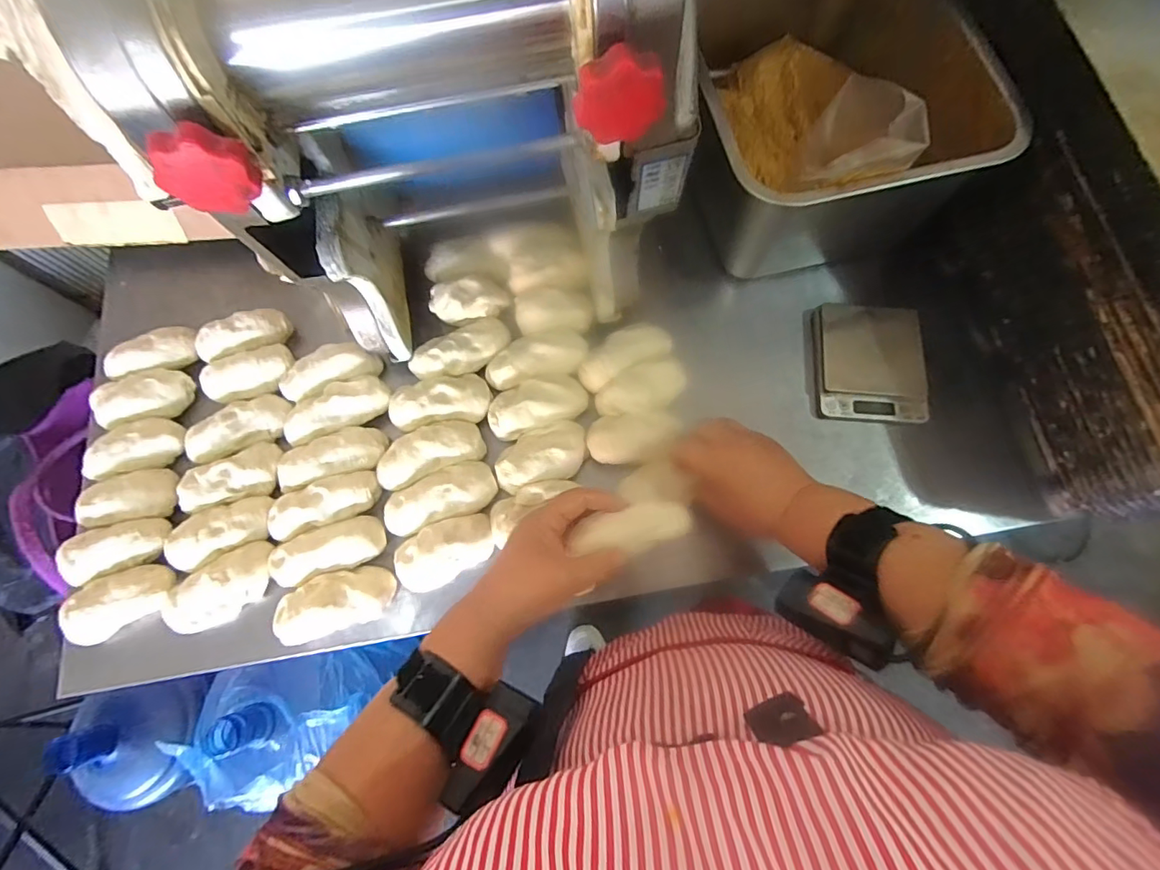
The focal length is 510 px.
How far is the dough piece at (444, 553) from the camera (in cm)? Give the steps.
Edges: (396, 577), (490, 526)
True span ≈ 10.0 cm
Apparent span = √((490 - 396)² + (577 - 526)²) = 107 px
Depth = focal length · true span / apparent span = 510 · 10.0 / 107 = 47.7 cm
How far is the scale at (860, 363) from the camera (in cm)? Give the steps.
Edges: (811, 363), (926, 364)
True span ≈ 12.1 cm
Apparent span = √((926 - 811)² + (364 - 363)²) = 115 px
Depth = focal length · true span / apparent span = 510 · 12.1 / 115 = 53.7 cm
